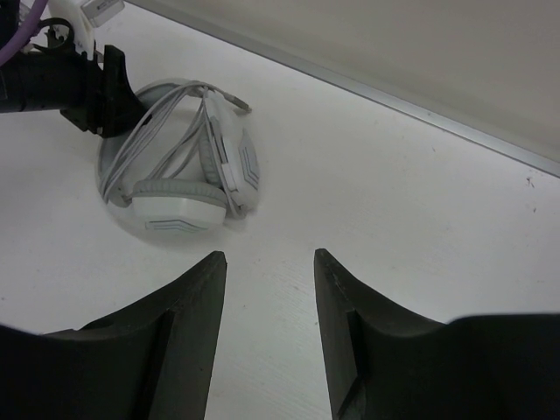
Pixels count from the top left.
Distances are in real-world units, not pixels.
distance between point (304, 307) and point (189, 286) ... 324 mm
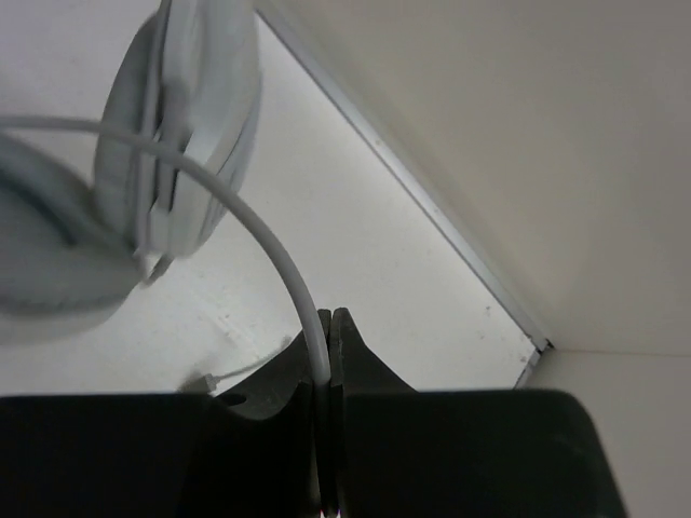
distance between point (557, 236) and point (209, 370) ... 444 mm
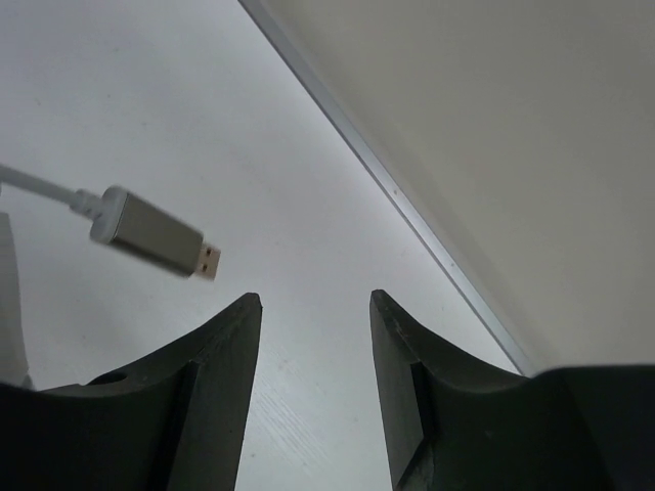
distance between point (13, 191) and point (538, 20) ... 490 mm
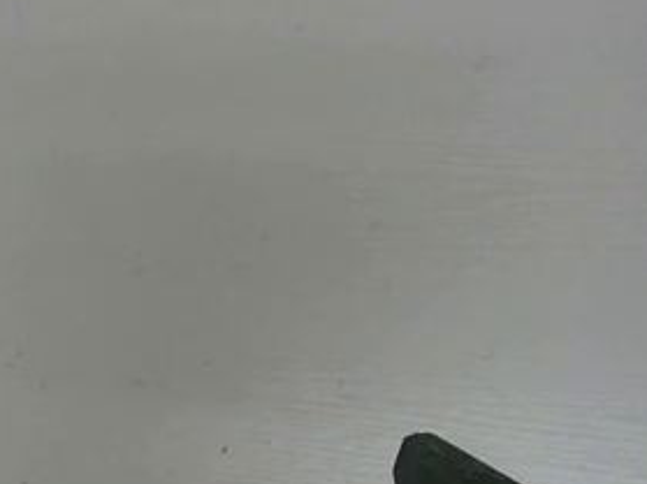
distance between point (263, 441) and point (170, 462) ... 39 mm
